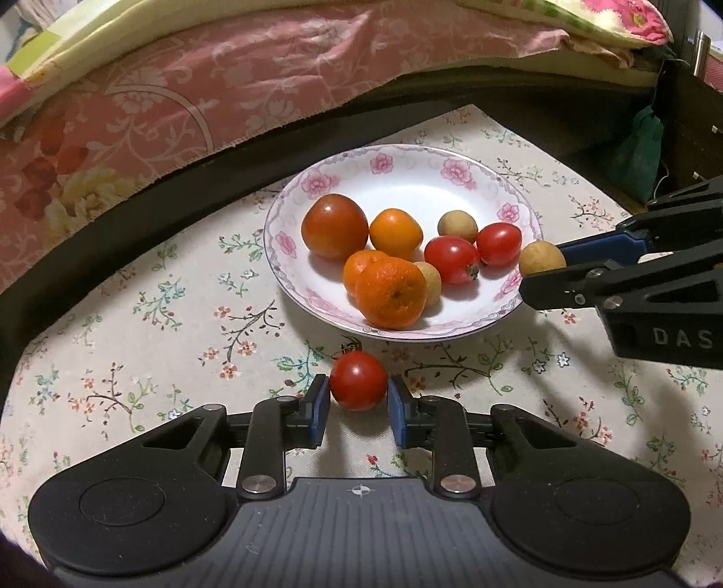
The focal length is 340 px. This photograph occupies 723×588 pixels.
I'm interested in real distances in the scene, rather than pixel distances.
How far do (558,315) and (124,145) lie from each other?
1.072 ft

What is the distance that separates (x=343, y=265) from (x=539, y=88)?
440 mm

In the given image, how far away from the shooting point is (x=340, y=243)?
195 mm

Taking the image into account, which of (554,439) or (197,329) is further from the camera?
(197,329)

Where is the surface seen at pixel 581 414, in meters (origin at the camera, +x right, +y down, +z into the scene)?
(0.125, 0.062, 0.155)

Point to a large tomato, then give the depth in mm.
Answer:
[334,224], 191 mm

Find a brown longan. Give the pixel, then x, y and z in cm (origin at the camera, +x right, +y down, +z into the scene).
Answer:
(541, 258), at (8.5, -2.2, 14.2)

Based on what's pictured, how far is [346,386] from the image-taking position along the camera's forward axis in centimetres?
14.2

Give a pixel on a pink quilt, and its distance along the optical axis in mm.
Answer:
[203,91], 196 mm

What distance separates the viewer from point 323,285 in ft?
0.66

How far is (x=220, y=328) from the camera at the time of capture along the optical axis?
19.9cm

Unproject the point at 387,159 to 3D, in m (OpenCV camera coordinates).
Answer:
(0.021, -0.116, 0.254)

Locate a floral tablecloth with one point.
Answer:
[135, 326]

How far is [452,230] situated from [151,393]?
0.21m

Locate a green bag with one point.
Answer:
[641,149]

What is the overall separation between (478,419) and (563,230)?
0.21 meters

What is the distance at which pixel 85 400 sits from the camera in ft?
0.55

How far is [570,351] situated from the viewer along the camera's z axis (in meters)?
0.18

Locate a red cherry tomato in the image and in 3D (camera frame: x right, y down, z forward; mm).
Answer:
(359, 380), at (-1, 32, 141)

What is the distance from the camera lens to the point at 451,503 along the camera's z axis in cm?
5.4

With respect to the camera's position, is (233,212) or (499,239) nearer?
(499,239)

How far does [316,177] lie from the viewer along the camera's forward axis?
9.44 inches

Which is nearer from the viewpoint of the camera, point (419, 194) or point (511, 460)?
point (511, 460)
